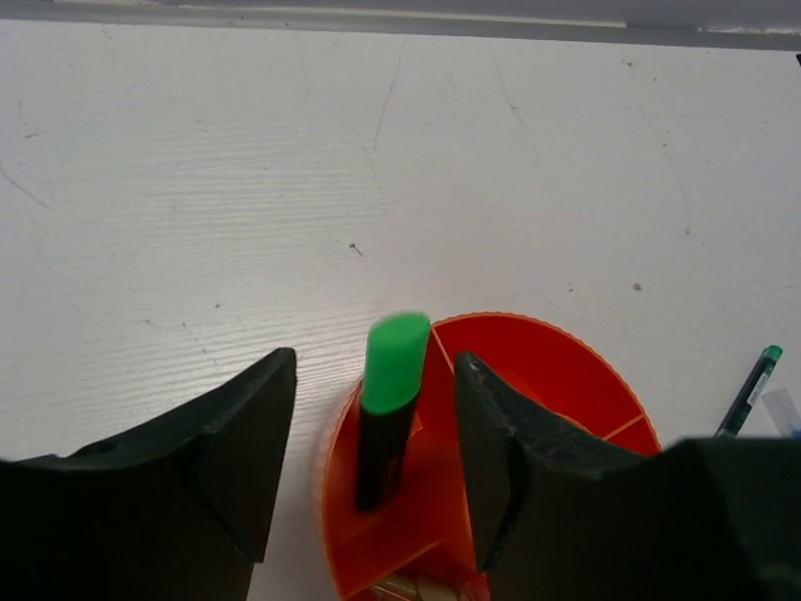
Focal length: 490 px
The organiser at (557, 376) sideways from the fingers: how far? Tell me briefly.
Roughly 8.4 cm to the right.
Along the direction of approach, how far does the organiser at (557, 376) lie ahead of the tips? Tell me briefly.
4.0 cm forward.
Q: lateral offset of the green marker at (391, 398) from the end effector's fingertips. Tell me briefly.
0.5 cm to the right.
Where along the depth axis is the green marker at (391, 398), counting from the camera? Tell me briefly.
Roughly 16.6 cm from the viewpoint.
